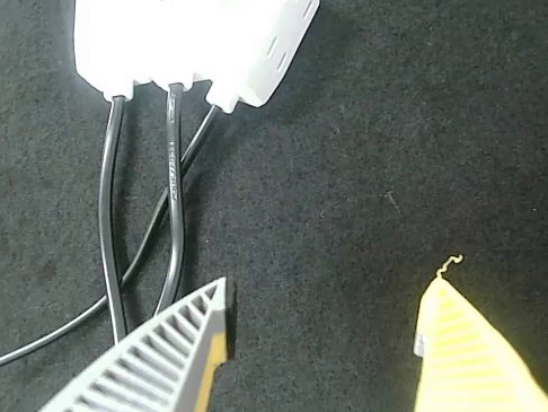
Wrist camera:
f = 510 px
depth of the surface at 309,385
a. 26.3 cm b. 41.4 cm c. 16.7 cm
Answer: c. 16.7 cm
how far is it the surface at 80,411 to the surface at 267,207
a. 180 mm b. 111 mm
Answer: b. 111 mm
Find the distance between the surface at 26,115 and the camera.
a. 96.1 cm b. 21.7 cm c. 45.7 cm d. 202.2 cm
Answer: b. 21.7 cm
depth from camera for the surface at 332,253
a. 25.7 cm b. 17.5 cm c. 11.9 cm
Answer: b. 17.5 cm
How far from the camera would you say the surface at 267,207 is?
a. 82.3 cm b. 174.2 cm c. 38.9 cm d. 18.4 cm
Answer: d. 18.4 cm
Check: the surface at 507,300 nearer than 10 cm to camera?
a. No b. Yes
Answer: a. No
